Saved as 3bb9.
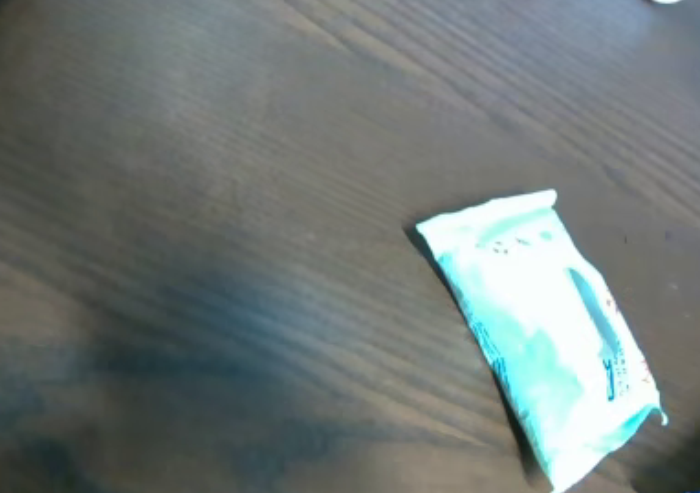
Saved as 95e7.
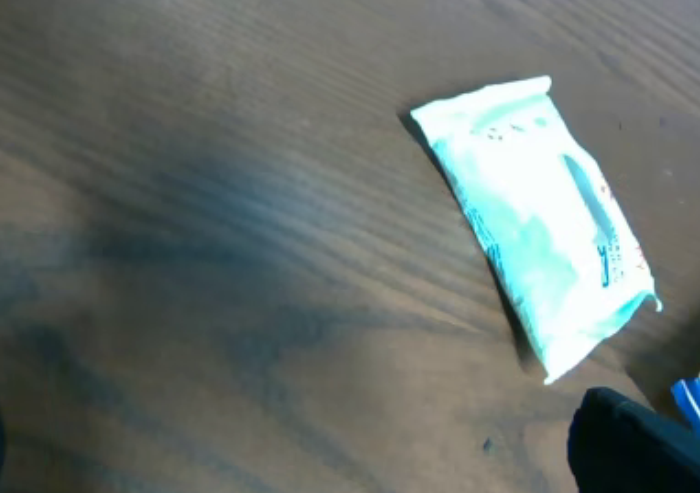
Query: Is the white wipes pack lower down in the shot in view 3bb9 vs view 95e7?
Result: yes
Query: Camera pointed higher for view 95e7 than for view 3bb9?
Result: no
